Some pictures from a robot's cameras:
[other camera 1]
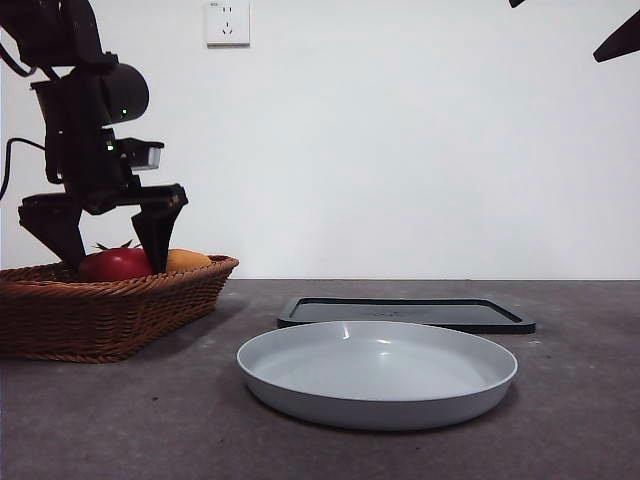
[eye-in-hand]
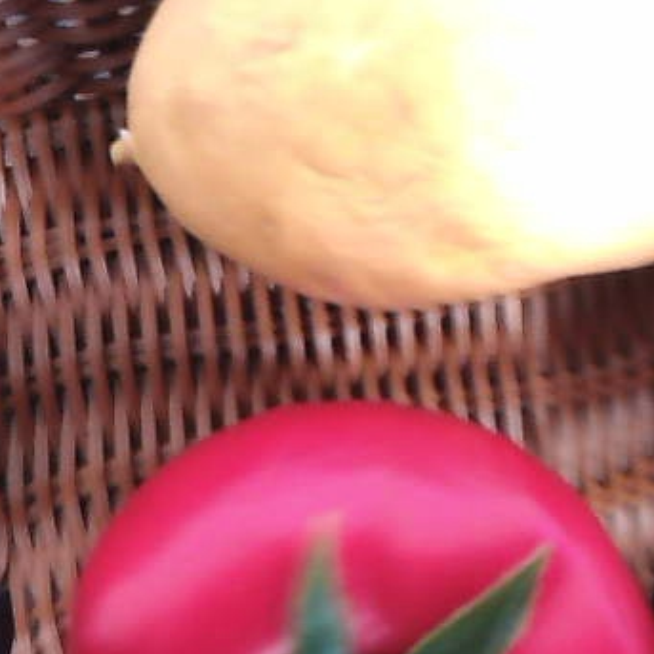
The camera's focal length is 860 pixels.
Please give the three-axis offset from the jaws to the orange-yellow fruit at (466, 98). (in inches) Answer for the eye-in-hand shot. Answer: right: 0.6 in, then up: 2.7 in, then forward: 0.2 in
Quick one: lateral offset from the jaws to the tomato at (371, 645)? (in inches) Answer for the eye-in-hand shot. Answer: right: 0.1 in
